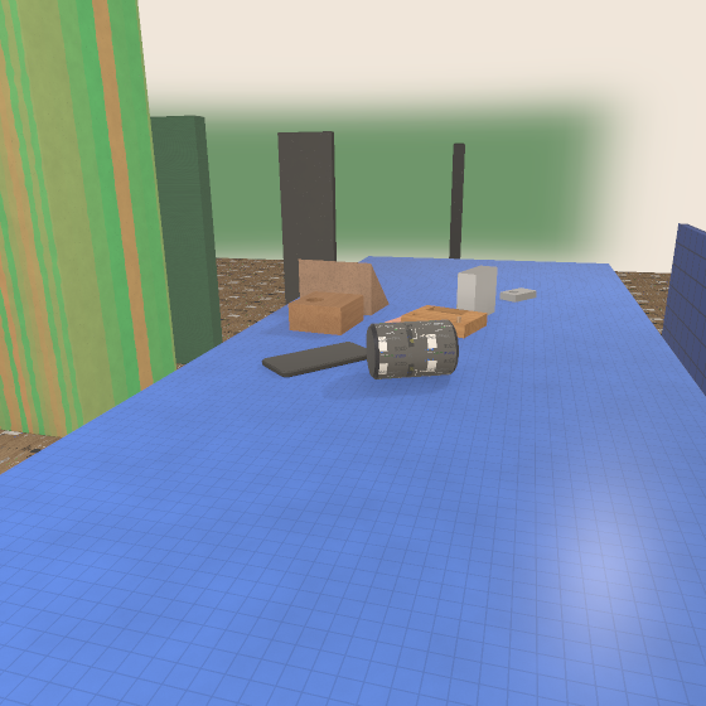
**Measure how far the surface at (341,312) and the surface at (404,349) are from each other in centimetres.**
Approx. 25 centimeters

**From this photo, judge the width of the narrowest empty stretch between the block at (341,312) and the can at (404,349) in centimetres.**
Approx. 18 centimeters

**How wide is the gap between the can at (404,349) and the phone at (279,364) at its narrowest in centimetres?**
Approx. 4 centimeters

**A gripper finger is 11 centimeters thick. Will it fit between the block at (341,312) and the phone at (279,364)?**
No

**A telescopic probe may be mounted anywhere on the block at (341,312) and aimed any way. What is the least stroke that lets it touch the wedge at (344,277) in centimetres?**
Approx. 4 centimeters

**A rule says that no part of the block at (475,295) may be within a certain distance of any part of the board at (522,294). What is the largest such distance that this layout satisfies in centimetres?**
Approx. 10 centimeters

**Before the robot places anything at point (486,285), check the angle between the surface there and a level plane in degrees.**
Approx. 90 degrees

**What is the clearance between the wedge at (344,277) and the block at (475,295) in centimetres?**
Approx. 16 centimeters

